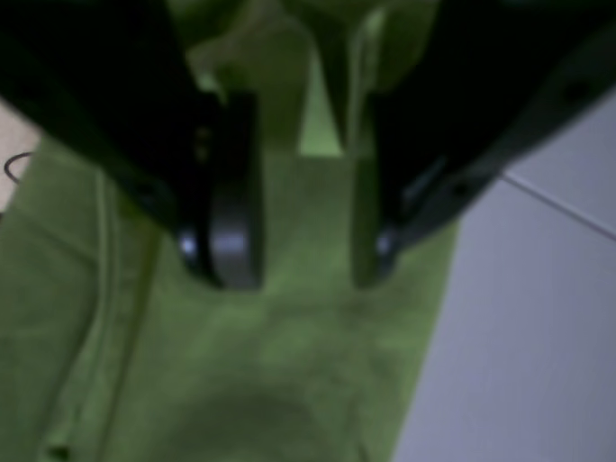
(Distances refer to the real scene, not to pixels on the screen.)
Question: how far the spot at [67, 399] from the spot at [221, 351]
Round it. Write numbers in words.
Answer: Two inches

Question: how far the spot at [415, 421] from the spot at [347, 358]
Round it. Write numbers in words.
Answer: One inch

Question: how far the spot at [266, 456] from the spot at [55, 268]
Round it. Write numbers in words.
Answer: Three inches

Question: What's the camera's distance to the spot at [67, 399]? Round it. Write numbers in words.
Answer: Six inches

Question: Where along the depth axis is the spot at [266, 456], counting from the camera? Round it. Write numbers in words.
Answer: Six inches

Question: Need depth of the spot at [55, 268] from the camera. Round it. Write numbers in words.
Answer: Six inches

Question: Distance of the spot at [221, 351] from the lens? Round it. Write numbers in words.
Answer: Six inches

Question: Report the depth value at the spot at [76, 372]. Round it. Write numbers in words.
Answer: Six inches

